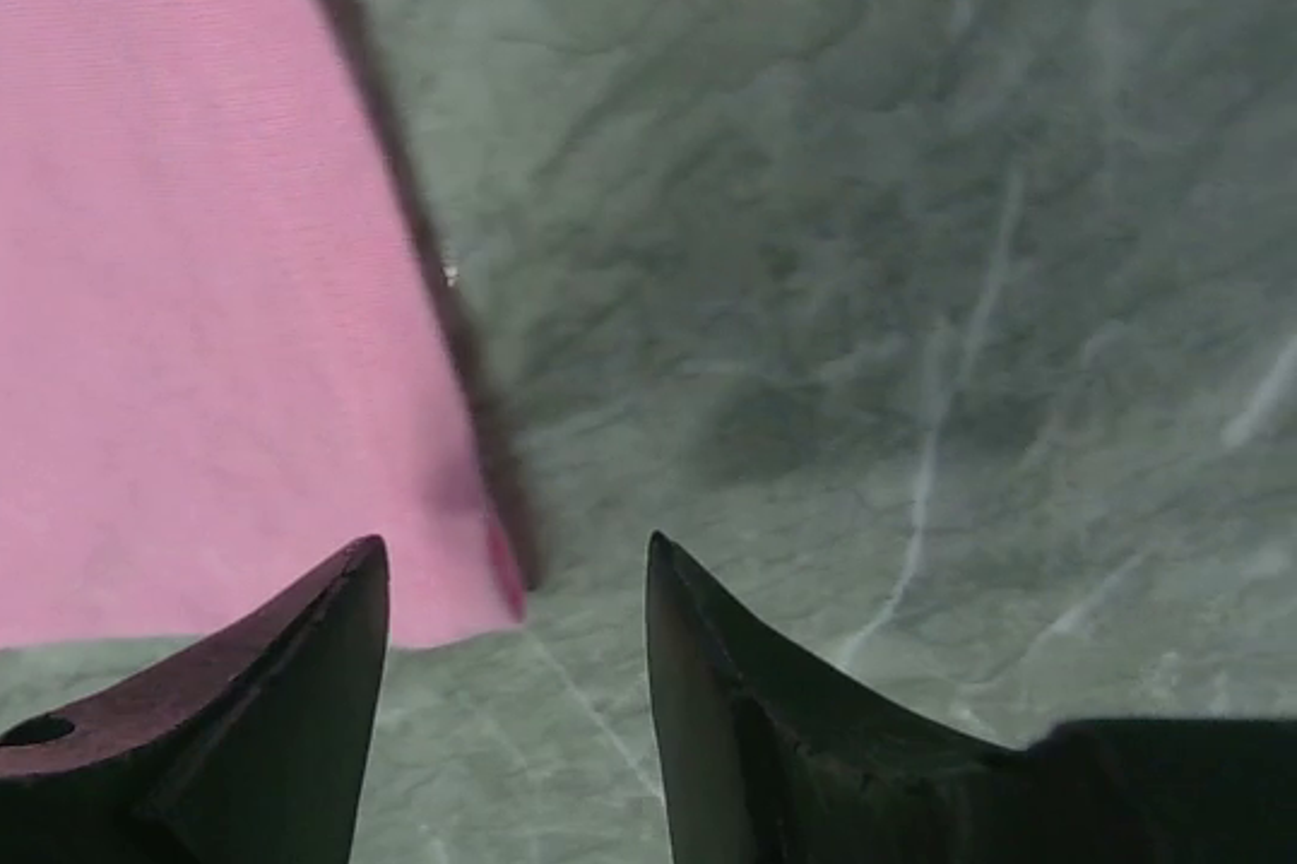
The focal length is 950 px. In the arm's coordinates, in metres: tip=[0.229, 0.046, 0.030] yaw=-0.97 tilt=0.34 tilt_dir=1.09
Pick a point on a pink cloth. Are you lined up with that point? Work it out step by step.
Pink cloth: pixel (102, 352)
Spot straight below the gripper: (537, 486)
Offset right in the image ≈ -0.076 m
Offset up in the image ≈ 0.022 m
Image right, in the arm's axes = (cos(yaw), sin(yaw)) = (cos(-0.97), sin(-0.97)) = (0.565, -0.825)
Image up, in the arm's axes = (-sin(yaw), cos(yaw)) = (0.825, 0.565)
Move = offset right × image right + offset up × image up = -0.076 × (0.565, -0.825) + 0.022 × (0.825, 0.565) = (-0.025, 0.075) m
Goal = tip + move = (0.229, 0.046) + (-0.025, 0.075) = (0.204, 0.121) m
Length of the move = √((-0.025)² + 0.075²) = 0.079 m
Lined up (within 0.02 m)? 0.079 ≥ 0.02, so no
